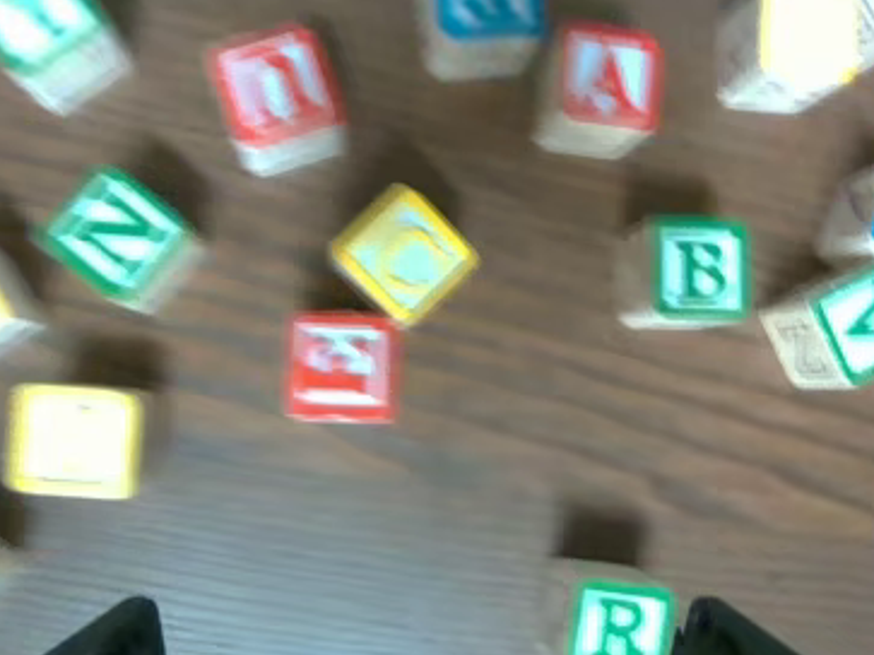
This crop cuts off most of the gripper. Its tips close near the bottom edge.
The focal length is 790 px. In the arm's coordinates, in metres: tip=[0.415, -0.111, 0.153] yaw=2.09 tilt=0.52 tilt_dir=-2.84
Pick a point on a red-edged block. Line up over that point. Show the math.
Red-edged block: pixel (343, 374)
Where the gripper would land: (348, 497)
Gap right in the image ≈ -0.004 m
Gap up in the image ≈ 0.039 m
Image right, in the arm's axes = (cos(yaw), sin(yaw)) = (cos(2.09), sin(2.09)) = (-0.496, 0.868)
Image up, in the arm's axes = (-sin(yaw), cos(yaw)) = (-0.868, -0.496)
Move = gap right × image right + gap up × image up = -0.004 × (-0.496, 0.868) + 0.039 × (-0.868, -0.496) = (-0.032, -0.023) m
Target = tip + move = (0.415, -0.111) + (-0.032, -0.023) = (0.383, -0.134) m
Length of the move = √((-0.032)² + (-0.023)²) = 0.039 m
Already lined up (within 0.02 m)? 0.039 ≥ 0.02, so no
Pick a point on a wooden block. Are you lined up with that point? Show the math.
Wooden block: pixel (405, 258)
Where the gripper would land: (348, 497)
Gap right in the image ≈ 0.014 m
Gap up in the image ≈ 0.073 m
Image right, in the arm's axes = (cos(yaw), sin(yaw)) = (cos(2.09), sin(2.09)) = (-0.496, 0.868)
Image up, in the arm's axes = (-sin(yaw), cos(yaw)) = (-0.868, -0.496)
Move = gap right × image right + gap up × image up = 0.014 × (-0.496, 0.868) + 0.073 × (-0.868, -0.496) = (-0.070, -0.024) m
Target = tip + move = (0.415, -0.111) + (-0.070, -0.024) = (0.345, -0.135) m
Length of the move = √((-0.070)² + (-0.024)²) = 0.074 m
Lined up (within 0.02 m)? 0.074 ≥ 0.02, so no
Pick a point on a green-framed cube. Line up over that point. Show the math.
Green-framed cube: pixel (123, 237)
Where the gripper would land: (348, 497)
Gap right in the image ≈ -0.065 m
Gap up in the image ≈ 0.075 m
Image right, in the arm's axes = (cos(yaw), sin(yaw)) = (cos(2.09), sin(2.09)) = (-0.496, 0.868)
Image up, in the arm's axes = (-sin(yaw), cos(yaw)) = (-0.868, -0.496)
Move = gap right × image right + gap up × image up = -0.065 × (-0.496, 0.868) + 0.075 × (-0.868, -0.496) = (-0.033, -0.094) m
Target = tip + move = (0.415, -0.111) + (-0.033, -0.094) = (0.382, -0.205) m
Length of the move = √((-0.033)² + (-0.094)²) = 0.100 m
Already lined up (within 0.02 m)? 0.100 ≥ 0.02, so no
